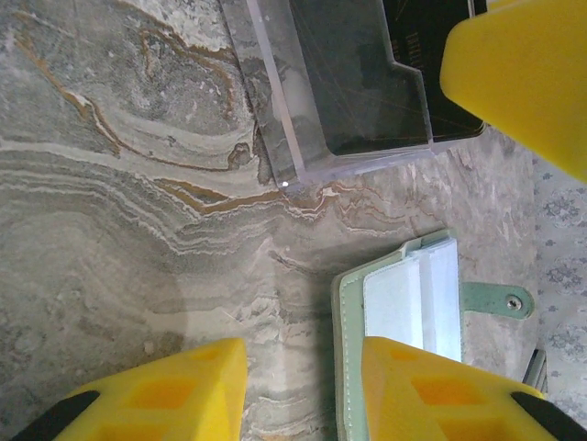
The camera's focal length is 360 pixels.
> Say the depth of the spot at pixel column 342, row 185. I need it in millimeters. No need to be exact.
Estimated at 149 mm.
> If I'm looking through this camera, how far away is the spot at pixel column 464, row 333, in millimeters? No need to be exact.
About 271 mm from the camera.
> Please report the distance between the lens and the spot at pixel column 317, row 323. I need it in millimeters. No need to be exact.
That's 134 mm.
> Depth reading at the spot at pixel column 272, row 134, in millimeters? No need to be exact.
The camera is 118 mm from the spot at pixel column 272, row 134.
> I need to know which is nearer the camera, the spot at pixel column 337, row 200 or the spot at pixel column 441, row 377.
Closer: the spot at pixel column 441, row 377
> Not the pixel distance, the real one: how far is the spot at pixel column 464, row 333 from the spot at pixel column 342, row 185, in millimeters? No need to be exact.
Looks like 191 mm.
> the depth at the spot at pixel column 365, row 420, in millimeters? No need to be exact.
That's 138 mm.
